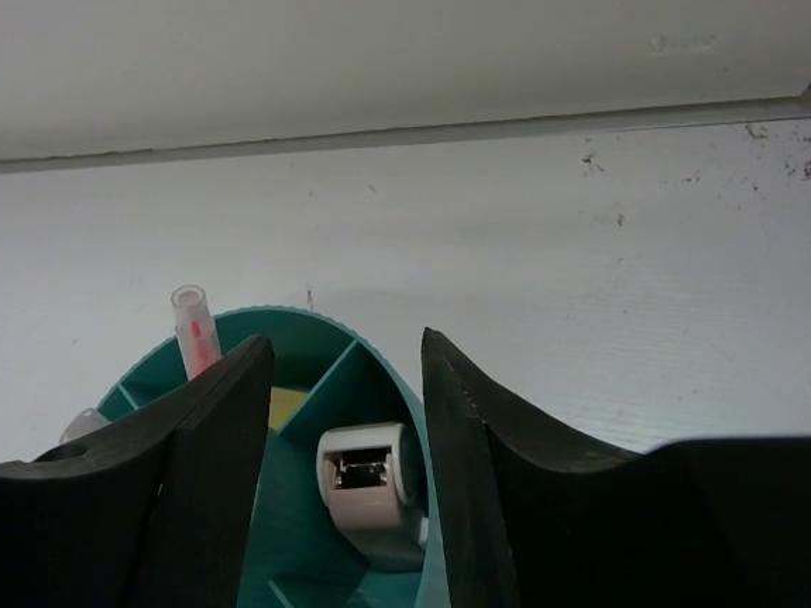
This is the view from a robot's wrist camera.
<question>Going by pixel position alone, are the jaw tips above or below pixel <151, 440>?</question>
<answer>above</answer>
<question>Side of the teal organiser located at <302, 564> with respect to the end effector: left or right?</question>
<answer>left</answer>
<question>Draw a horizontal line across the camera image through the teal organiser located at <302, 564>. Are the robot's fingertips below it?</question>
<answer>no</answer>
